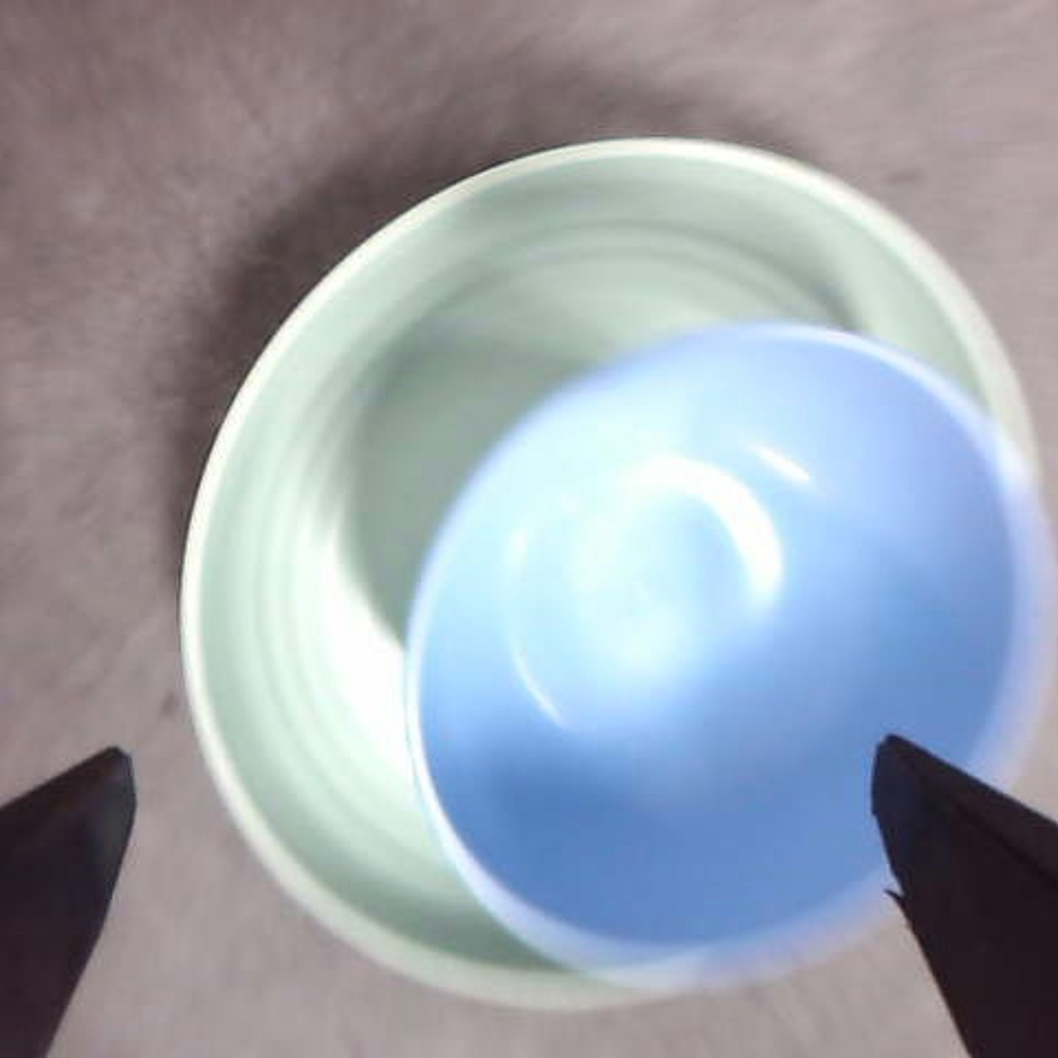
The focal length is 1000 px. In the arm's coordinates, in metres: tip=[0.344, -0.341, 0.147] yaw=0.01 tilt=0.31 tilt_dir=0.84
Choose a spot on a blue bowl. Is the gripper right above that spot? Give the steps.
Blue bowl: pixel (752, 552)
Where the gripper would land: (434, 636)
Gap right in the image: about 0.087 m
Gap up in the image: about 0.006 m
Image right, in the arm's axes = (cos(yaw), sin(yaw)) = (cos(0.01), sin(0.01)) = (1.000, 0.010)
Image up, in the arm's axes = (-sin(yaw), cos(yaw)) = (-0.010, 1.000)
Move = gap right * image right + gap up * image up = 0.087 * (1.000, 0.010) + 0.006 * (-0.010, 1.000) = (0.087, 0.007) m
New position = tip + move = (0.344, -0.341) + (0.087, 0.007) = (0.431, -0.334) m
Distance to move = sqrt(0.087^2 + 0.007^2) = 0.087 m
Lined up (within 0.02 m)? 0.087 >= 0.02, so no
